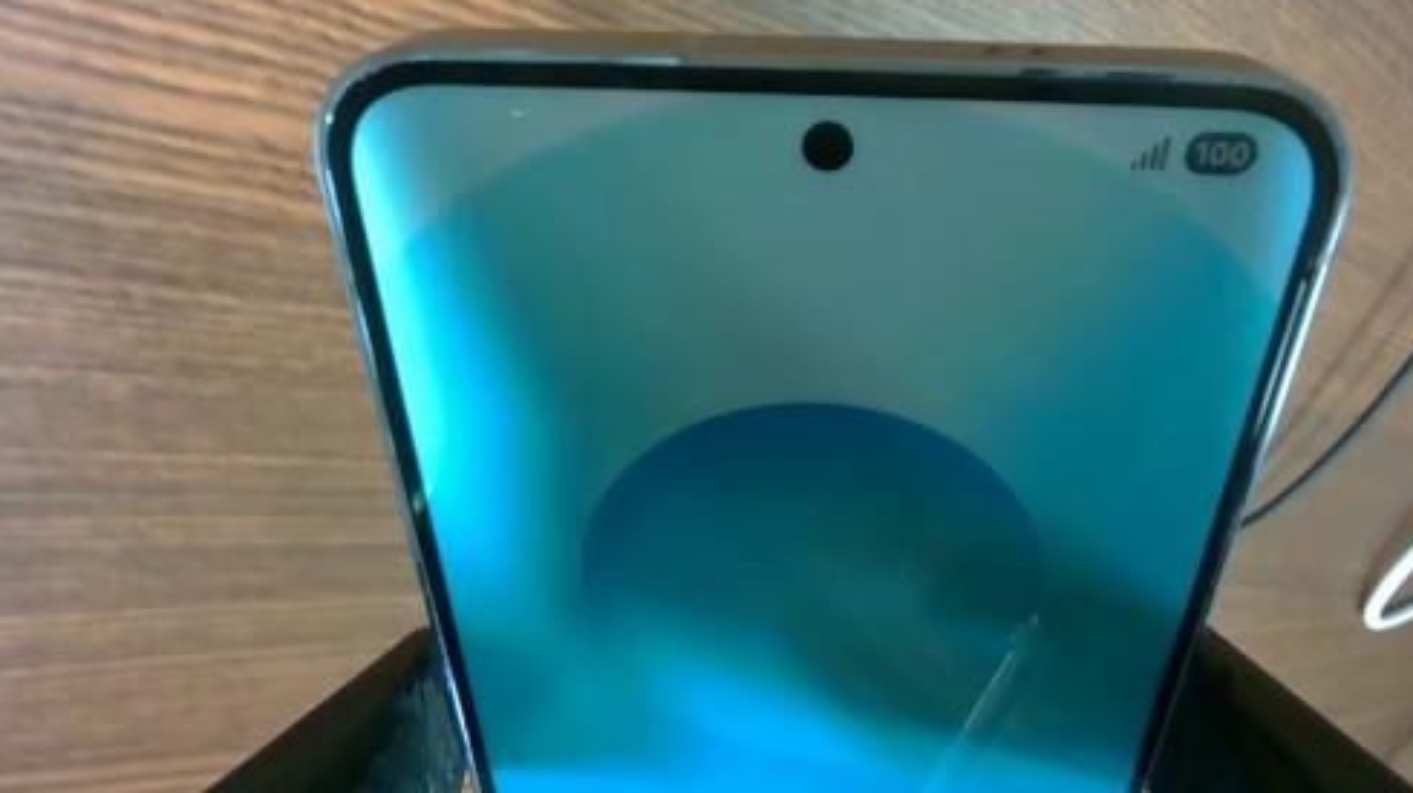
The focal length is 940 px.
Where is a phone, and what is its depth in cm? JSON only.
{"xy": [837, 309], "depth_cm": 6.6}
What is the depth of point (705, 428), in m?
0.070
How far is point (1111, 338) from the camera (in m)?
0.066
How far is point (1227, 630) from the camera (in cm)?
41.8
